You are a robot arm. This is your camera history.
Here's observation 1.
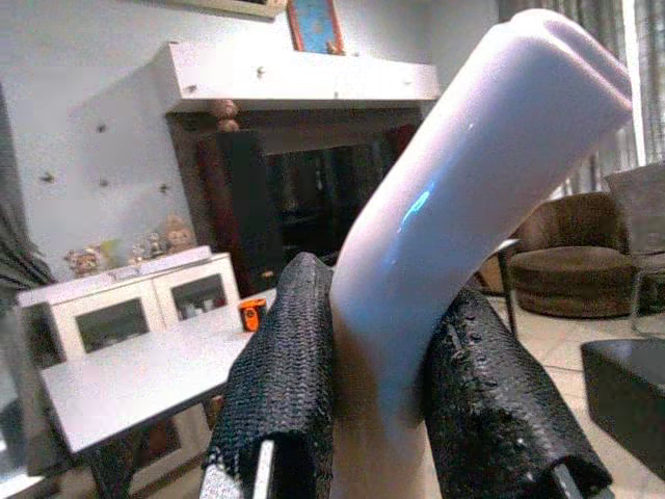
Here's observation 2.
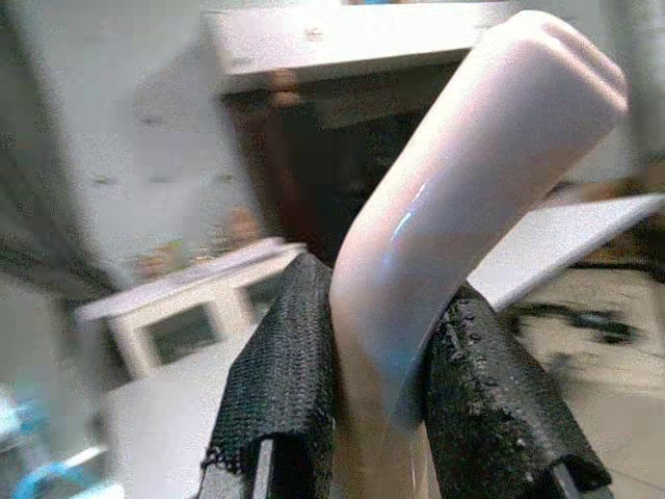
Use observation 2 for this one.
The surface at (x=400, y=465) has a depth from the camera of 8.2 cm.
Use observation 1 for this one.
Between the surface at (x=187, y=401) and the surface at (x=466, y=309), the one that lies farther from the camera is the surface at (x=187, y=401).
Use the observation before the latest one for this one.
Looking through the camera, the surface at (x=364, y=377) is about 7.4 cm away.
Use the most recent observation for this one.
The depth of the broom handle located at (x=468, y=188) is 6.6 cm.
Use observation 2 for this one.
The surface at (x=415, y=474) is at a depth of 8.6 cm.
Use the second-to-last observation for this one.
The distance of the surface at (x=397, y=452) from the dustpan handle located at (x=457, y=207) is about 4.8 cm.
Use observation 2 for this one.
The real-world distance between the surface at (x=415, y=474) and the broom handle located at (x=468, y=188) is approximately 6.0 cm.
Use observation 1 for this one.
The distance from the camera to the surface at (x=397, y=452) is 8.0 cm.
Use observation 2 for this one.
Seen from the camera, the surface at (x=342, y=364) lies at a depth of 7.4 cm.
